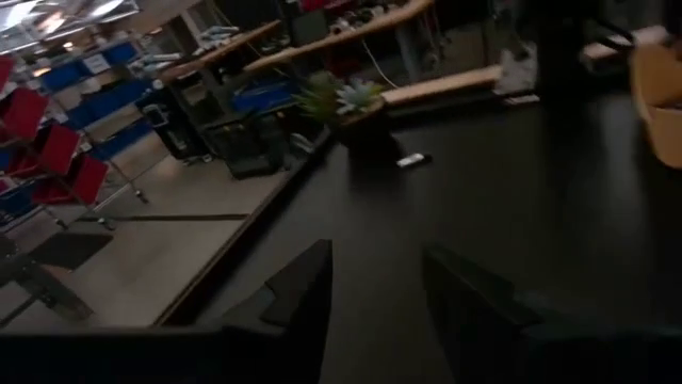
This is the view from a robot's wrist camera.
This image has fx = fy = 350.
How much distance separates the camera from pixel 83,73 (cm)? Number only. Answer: 425.4
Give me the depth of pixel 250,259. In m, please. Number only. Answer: 0.424
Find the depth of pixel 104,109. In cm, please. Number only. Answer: 390.5
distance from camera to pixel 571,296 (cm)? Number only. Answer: 23.5
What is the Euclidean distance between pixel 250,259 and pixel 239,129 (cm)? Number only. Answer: 244.5
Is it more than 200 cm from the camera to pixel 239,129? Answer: yes
